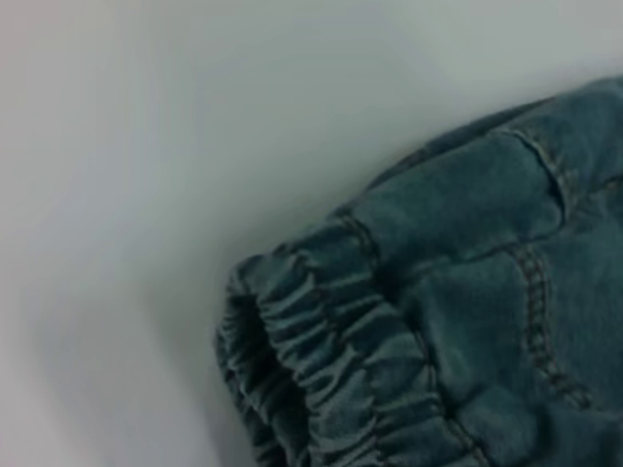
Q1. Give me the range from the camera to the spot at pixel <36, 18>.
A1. Estimated at 26.1 cm.

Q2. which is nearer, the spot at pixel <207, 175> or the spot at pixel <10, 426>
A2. That's the spot at pixel <10, 426>.

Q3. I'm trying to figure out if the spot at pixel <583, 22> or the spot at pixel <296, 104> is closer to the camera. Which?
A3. The spot at pixel <296, 104> is closer.

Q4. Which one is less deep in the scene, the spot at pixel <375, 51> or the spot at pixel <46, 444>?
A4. The spot at pixel <46, 444>, I think.

